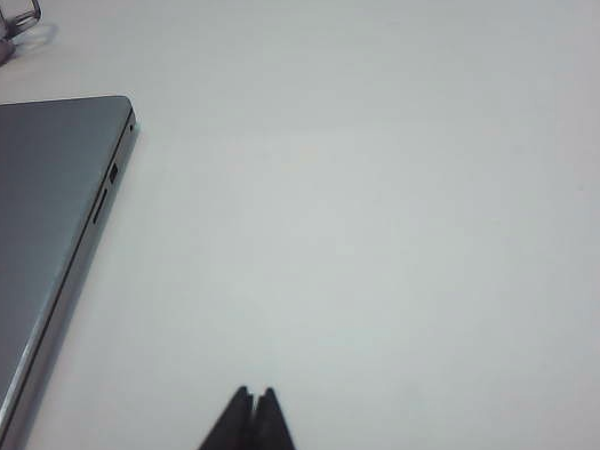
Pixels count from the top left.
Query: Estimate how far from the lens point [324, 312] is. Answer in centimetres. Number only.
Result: 22.5
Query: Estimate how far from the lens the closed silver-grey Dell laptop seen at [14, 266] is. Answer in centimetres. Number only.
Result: 23.2
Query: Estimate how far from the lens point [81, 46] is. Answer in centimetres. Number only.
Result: 43.3
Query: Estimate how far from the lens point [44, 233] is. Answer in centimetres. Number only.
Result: 24.5
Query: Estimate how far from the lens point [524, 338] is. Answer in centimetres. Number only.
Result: 20.7
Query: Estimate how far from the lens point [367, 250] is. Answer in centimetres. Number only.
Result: 24.7
